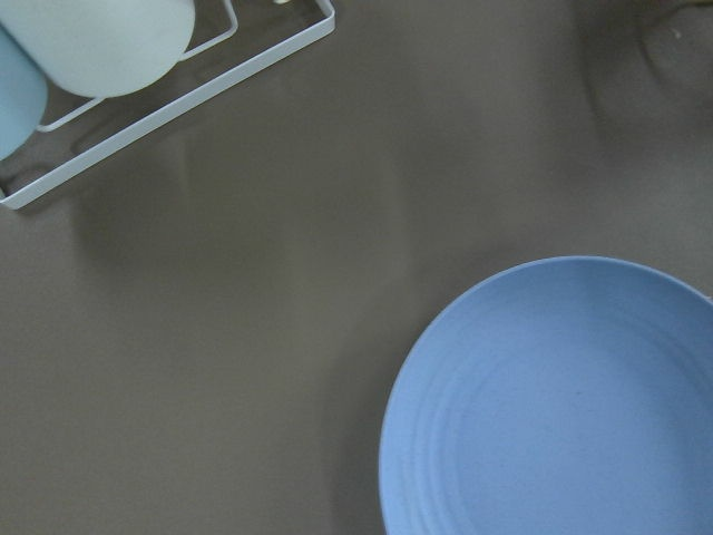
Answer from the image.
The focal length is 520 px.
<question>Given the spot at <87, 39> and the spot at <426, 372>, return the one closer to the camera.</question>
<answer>The spot at <87, 39>.</answer>
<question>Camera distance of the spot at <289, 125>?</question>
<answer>31.7 centimetres.</answer>
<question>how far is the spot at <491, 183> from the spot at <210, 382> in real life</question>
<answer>20.3 centimetres.</answer>
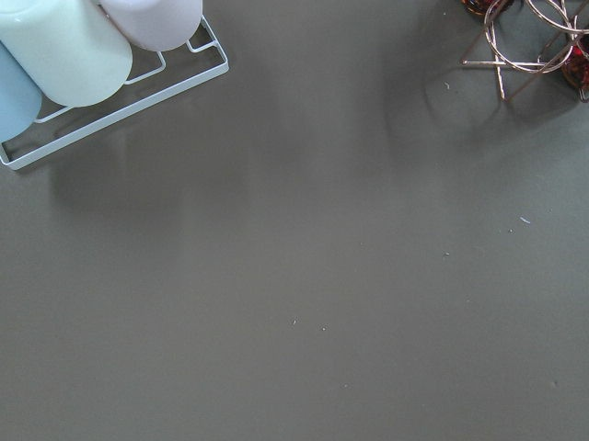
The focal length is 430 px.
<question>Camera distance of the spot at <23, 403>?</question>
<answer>35.6 centimetres.</answer>
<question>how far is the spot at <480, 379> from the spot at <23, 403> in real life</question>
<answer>39.4 centimetres.</answer>
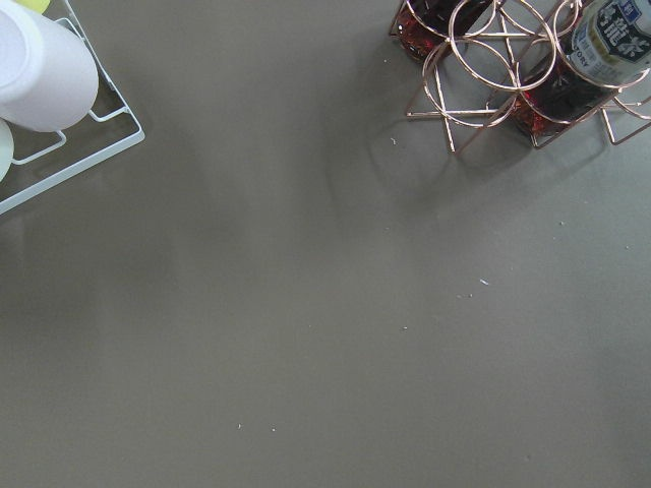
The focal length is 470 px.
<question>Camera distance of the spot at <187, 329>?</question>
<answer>38.2 centimetres.</answer>
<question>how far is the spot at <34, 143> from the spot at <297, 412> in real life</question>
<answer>31.3 centimetres.</answer>
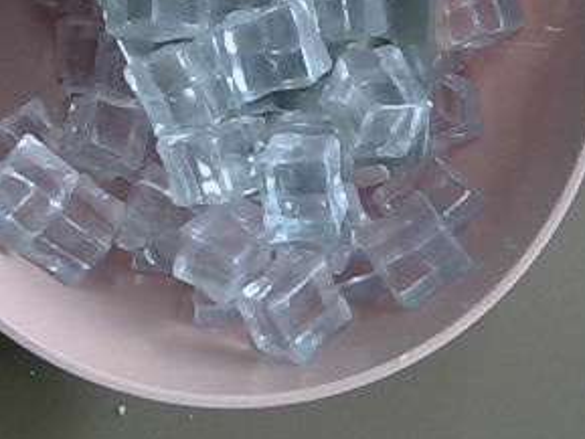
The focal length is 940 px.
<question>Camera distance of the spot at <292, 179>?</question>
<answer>25.3 centimetres.</answer>
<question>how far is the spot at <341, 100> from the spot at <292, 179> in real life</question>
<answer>2.5 centimetres.</answer>
